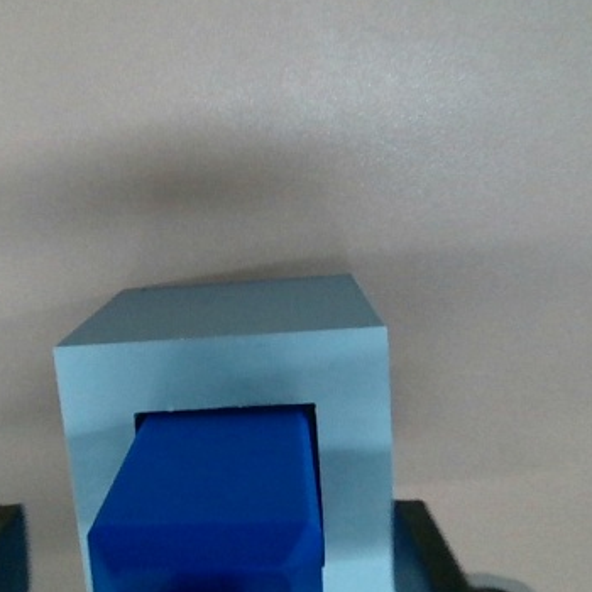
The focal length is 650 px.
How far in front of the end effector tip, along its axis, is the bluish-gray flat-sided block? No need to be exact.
0.02 meters.
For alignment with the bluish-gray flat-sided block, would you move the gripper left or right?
Right.
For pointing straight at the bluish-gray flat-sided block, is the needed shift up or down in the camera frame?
Up.
